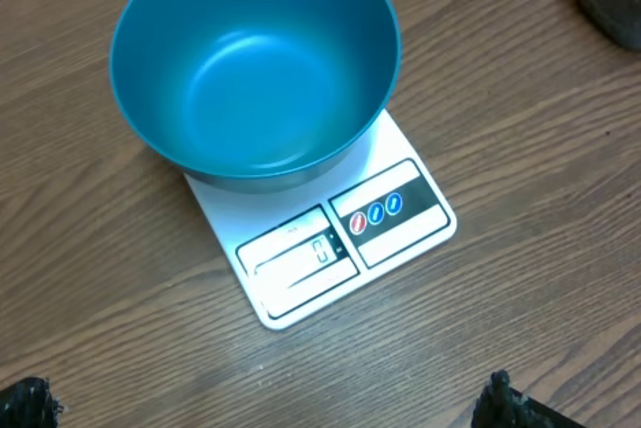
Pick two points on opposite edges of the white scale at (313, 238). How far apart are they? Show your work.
Physical size ≈ 15.2 cm
Edges: (227, 258), (419, 156)
Size in the image = √((419 − 227)² + (258 − 156)²) = 217 px
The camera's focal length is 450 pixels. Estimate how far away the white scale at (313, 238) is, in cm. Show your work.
Distance from the camera = focal length × physical size ÷ size in the image = 450 × 15.2 ÷ 217 = 31.5 cm
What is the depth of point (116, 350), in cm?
31.0
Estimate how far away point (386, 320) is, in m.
0.303
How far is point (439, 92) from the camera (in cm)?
35.1
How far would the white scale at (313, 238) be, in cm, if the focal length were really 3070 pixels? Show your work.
Distance from the camera = focal length × physical size ÷ size in the image = 3070 × 15.2 ÷ 217 = 215.0 cm
